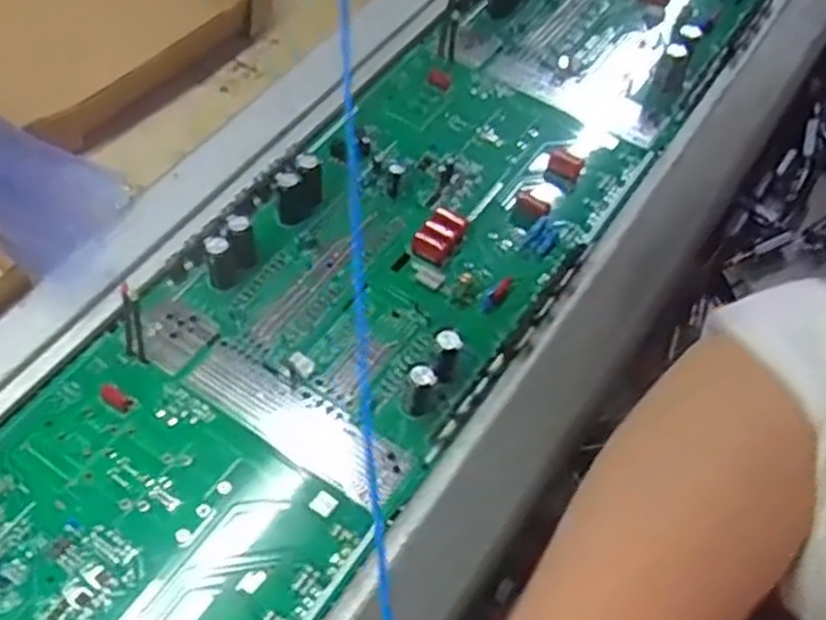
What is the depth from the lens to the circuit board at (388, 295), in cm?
45.9
